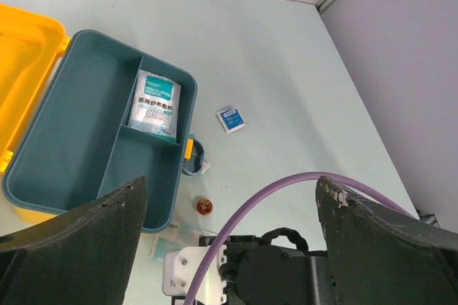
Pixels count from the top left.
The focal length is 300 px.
sideways offset the dark teal tray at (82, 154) vs gripper

Left 6.3 inches

fingertips to the white pouch, forward component along the approach axis only?

8.4 inches

How far does the dark teal tray lie from the point of view of this shot?

12.6 inches

The white pouch, relative to the gripper: left side or right side?

Left

